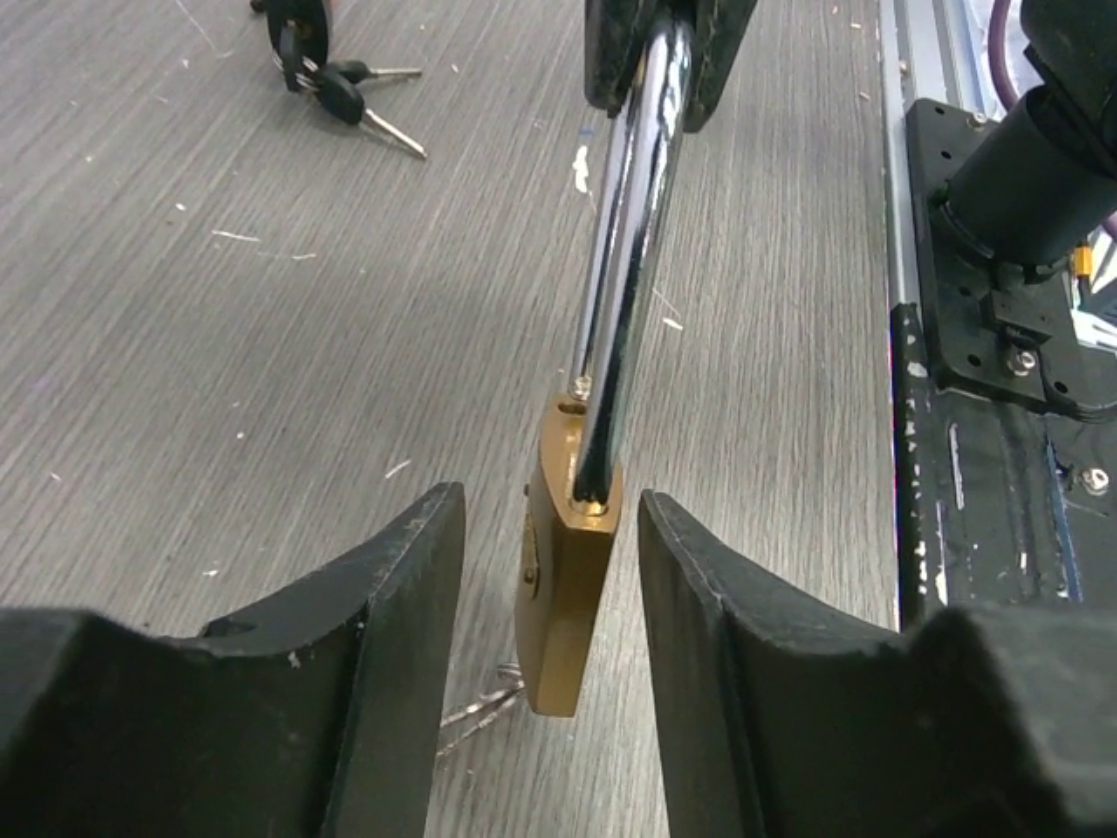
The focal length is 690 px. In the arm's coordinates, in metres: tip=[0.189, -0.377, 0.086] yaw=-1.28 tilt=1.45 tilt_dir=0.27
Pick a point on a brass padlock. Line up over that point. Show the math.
Brass padlock: pixel (568, 533)
Where the gripper would land: (548, 500)
Error right in the picture ≈ -0.001 m
Error up in the picture ≈ -0.021 m
Picture right, in the arm's axes = (cos(yaw), sin(yaw)) = (cos(-1.28), sin(-1.28)) = (0.287, -0.958)
Picture up, in the arm's axes = (-sin(yaw), cos(yaw)) = (0.958, 0.287)
Move = error right × picture right + error up × picture up = -0.001 × (0.287, -0.958) + (-0.021) × (0.958, 0.287) = (-0.020, -0.005) m
Target = tip + move = (0.189, -0.377) + (-0.020, -0.005) = (0.169, -0.382) m
Distance to move = √((-0.020)² + (-0.005)²) = 0.021 m
Lined up before moving (within 0.02 m)? 0.021 ≥ 0.02, so no
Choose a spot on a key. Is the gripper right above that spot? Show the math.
Key: pixel (339, 95)
Where the gripper would land: (548, 500)
Error right in the picture ≈ -0.083 m
Error up in the picture ≈ 0.202 m
Picture right, in the arm's axes = (cos(yaw), sin(yaw)) = (cos(-1.28), sin(-1.28)) = (0.287, -0.958)
Picture up, in the arm's axes = (-sin(yaw), cos(yaw)) = (0.958, 0.287)
Move = error right × picture right + error up × picture up = -0.083 × (0.287, -0.958) + 0.202 × (0.958, 0.287) = (0.170, 0.137) m
Target = tip + move = (0.189, -0.377) + (0.170, 0.137) = (0.359, -0.240) m
Distance to move = √(0.170² + 0.137²) = 0.218 m
Lined up (within 0.02 m)? 0.218 ≥ 0.02, so no
